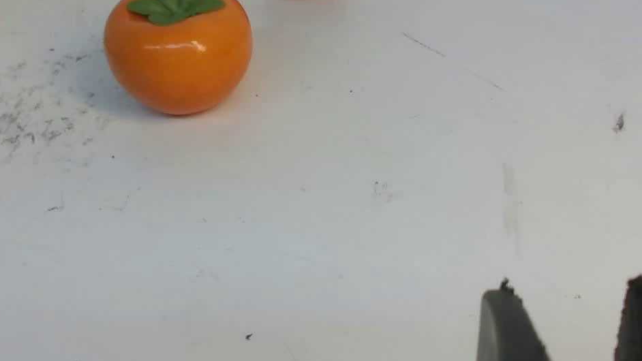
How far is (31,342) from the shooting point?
256mm

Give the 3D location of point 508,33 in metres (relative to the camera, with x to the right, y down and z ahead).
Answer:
(0.133, -0.104, 0.439)

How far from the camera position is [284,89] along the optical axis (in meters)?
0.391

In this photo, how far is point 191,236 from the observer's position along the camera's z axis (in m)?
0.299

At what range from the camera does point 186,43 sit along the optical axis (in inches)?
13.00

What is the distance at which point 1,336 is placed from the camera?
10.15 inches

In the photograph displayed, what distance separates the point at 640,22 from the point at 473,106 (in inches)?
6.80

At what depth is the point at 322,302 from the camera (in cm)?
26.9

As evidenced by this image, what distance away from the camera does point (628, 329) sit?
10.4 centimetres

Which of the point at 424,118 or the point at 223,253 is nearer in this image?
the point at 223,253

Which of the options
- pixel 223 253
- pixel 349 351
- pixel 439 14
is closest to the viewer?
pixel 349 351

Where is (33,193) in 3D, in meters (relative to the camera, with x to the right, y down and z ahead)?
(-0.148, 0.007, 0.323)

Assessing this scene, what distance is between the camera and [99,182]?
0.328 metres

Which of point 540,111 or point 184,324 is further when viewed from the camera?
point 540,111

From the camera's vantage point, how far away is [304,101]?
0.382 metres

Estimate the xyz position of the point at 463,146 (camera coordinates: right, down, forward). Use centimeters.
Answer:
(8.0, -1.9, 34.7)

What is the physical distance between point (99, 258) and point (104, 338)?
1.80 inches

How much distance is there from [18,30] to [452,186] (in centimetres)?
33.2

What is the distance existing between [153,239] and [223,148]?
0.240ft

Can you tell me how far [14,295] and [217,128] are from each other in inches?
5.55

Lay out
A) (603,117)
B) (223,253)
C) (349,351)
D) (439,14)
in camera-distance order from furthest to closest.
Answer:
(439,14)
(603,117)
(223,253)
(349,351)

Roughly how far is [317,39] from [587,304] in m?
0.259
